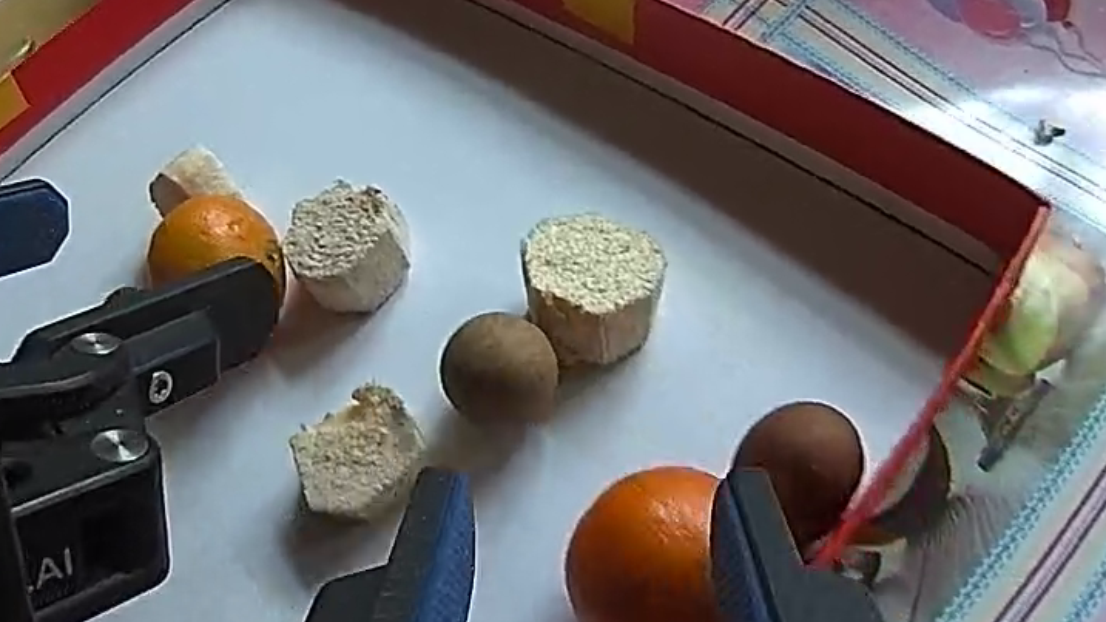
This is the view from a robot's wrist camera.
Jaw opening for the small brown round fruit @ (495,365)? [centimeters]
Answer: Looks like 2 centimeters.
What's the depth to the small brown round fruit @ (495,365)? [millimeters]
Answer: The camera is 177 millimeters from the small brown round fruit @ (495,365).
